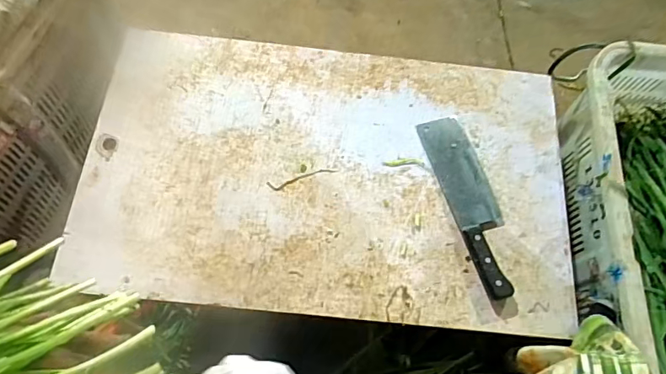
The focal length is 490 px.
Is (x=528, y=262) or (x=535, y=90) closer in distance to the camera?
(x=528, y=262)

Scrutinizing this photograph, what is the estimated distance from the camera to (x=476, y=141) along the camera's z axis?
2.315 ft

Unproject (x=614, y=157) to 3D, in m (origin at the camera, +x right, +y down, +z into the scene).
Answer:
(0.370, -0.038, 0.640)

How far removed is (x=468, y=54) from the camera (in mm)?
1147

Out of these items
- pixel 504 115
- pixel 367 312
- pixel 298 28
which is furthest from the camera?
pixel 298 28

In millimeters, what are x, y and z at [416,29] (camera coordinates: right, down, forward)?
(202, -385, 1184)

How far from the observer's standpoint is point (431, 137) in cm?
71.2

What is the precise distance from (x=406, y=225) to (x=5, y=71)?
0.599m

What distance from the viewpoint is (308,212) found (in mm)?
661

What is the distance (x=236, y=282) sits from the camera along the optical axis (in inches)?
24.32

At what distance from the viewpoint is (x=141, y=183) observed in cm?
66.6

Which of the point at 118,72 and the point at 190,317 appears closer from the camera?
the point at 118,72

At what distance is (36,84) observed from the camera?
76.1 cm

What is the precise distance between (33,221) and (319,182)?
54.9 centimetres

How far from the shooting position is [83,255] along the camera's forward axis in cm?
62.2

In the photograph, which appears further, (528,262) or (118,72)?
(118,72)

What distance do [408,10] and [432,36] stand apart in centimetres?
9.5

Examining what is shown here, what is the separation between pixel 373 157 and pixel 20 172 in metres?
0.568

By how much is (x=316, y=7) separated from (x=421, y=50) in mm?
286

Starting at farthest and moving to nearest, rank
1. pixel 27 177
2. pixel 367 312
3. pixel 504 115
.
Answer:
pixel 27 177 → pixel 504 115 → pixel 367 312

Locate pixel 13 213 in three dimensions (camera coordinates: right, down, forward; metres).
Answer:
(-0.525, 0.044, 0.799)

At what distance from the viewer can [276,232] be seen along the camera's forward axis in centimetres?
64.7

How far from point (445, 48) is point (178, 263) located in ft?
2.720
